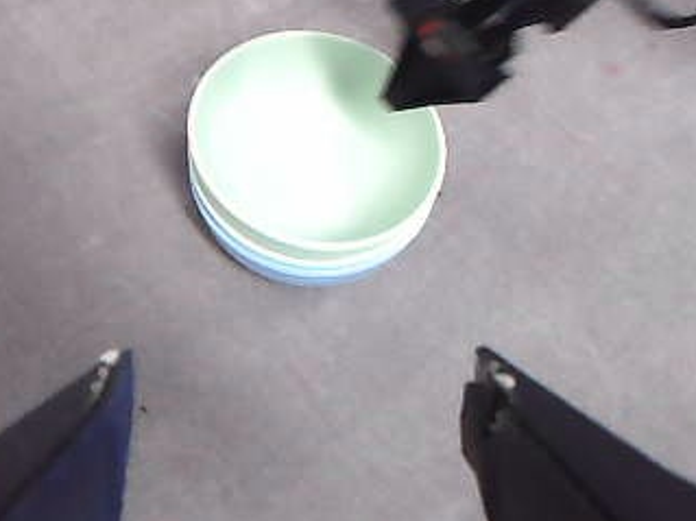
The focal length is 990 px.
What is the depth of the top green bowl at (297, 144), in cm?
54.0
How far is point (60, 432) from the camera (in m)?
0.104
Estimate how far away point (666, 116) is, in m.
0.648
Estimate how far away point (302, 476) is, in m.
0.505
